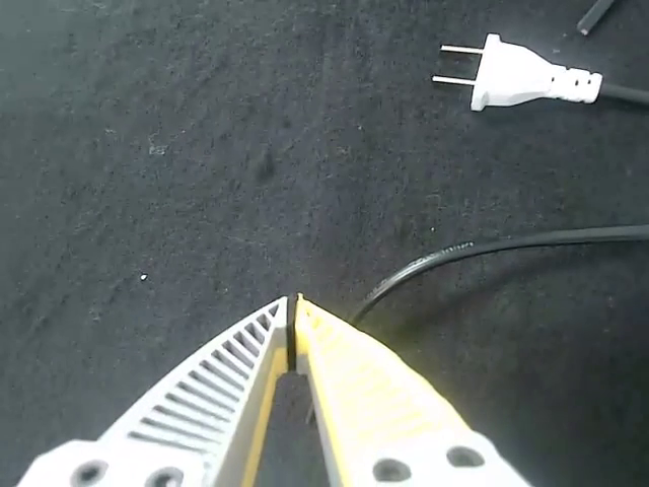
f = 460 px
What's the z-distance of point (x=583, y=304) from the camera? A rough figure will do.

Approximately 14 centimetres.

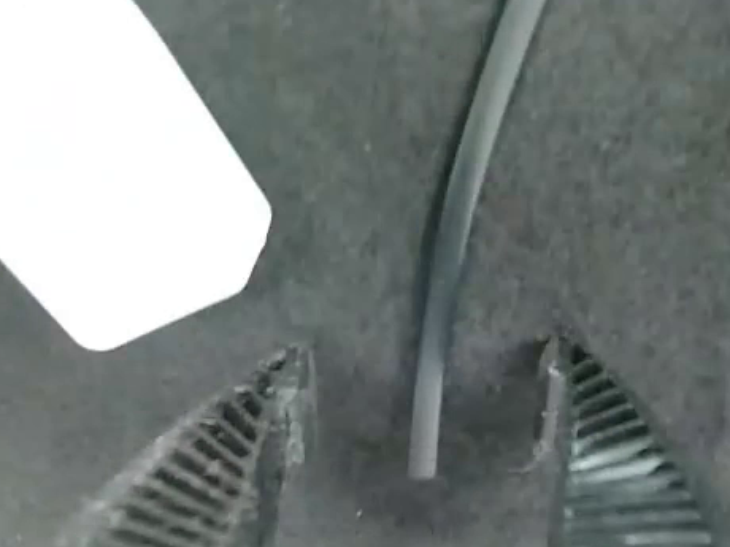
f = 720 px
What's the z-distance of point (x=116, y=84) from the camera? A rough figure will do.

Approximately 11 centimetres.

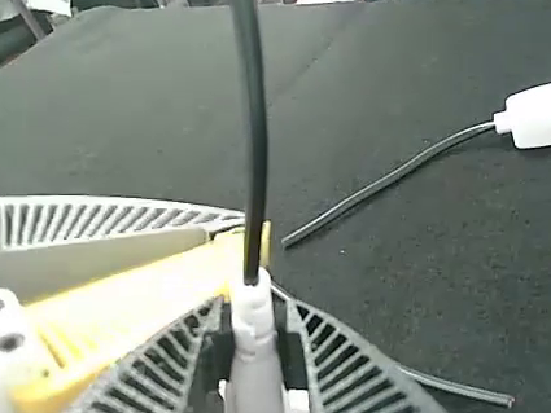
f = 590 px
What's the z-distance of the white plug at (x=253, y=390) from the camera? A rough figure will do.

Approximately 12 centimetres.

